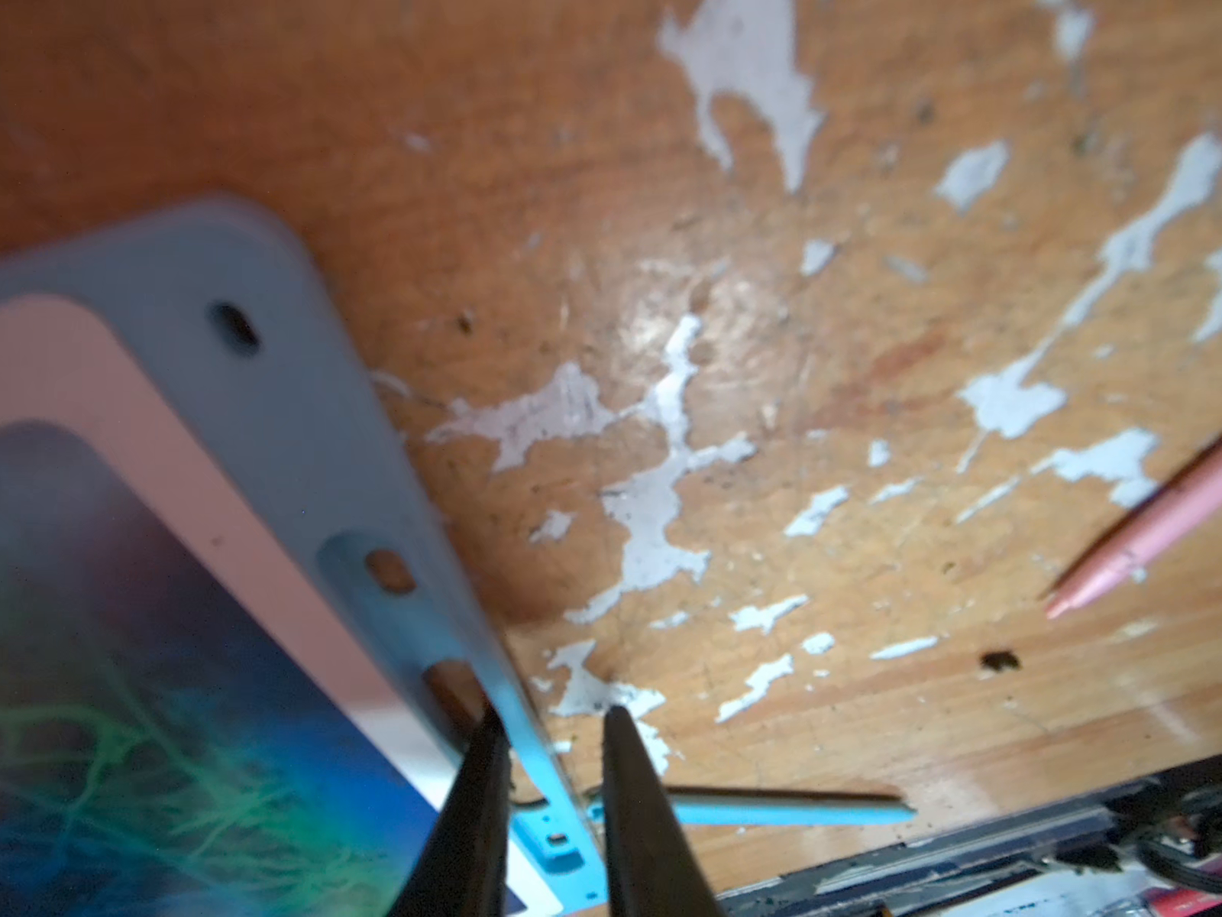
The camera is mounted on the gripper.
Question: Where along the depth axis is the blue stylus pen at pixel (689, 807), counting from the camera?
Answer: The camera is 128 millimetres from the blue stylus pen at pixel (689, 807).

